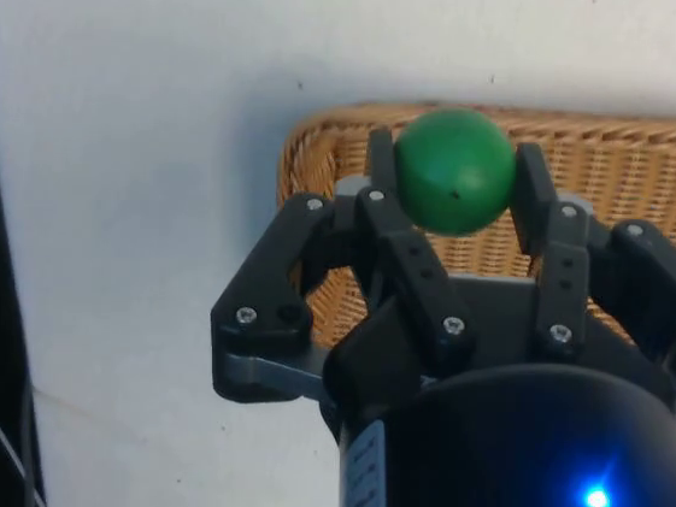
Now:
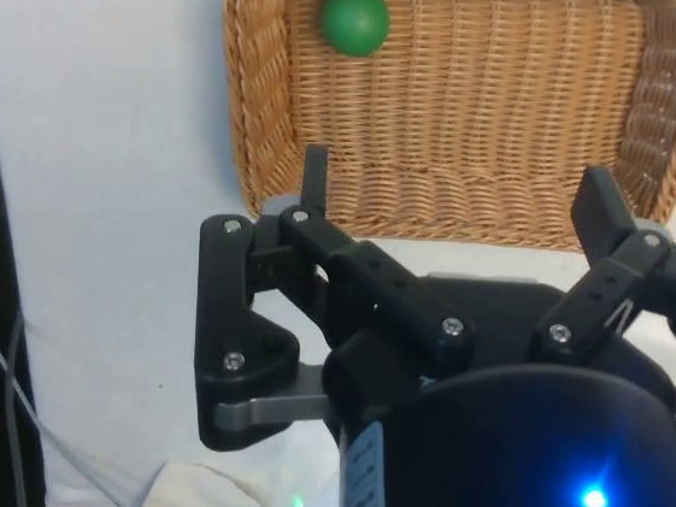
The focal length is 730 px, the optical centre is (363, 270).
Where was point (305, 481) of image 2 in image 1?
out of view
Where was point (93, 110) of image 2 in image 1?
[121, 230]
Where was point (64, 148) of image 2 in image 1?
[88, 265]
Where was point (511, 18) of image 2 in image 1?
[573, 152]
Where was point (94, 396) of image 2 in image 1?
[110, 490]
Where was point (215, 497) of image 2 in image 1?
out of view
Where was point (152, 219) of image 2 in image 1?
[179, 330]
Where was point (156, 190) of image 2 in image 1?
[185, 304]
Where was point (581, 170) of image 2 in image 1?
hidden
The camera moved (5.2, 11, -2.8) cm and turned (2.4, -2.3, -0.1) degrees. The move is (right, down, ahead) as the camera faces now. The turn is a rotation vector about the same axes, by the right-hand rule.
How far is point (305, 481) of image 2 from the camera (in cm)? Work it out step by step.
Same point in image 1: out of view, so can't triangulate
Depth by eye ≈ 75.6 cm
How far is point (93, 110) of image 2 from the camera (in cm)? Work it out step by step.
Same point in image 1: (121, 230)
Lens distortion: small
Without the rotation = (121, 230) rotated by (-2.4, 2.3, 0.1) degrees = (153, 261)
Parallax in y = 261 - 110 = 151 px
Pixels from centre = 261 - 270 = -9 px
Depth = (focal length × move down - pixels from centre × move ahead) / parallax = (730 × 11 - (-9) × (-2.8)) / 151 = (8030 - 25.2) / 151 = 8004.8 / 151 = 53.0 cm
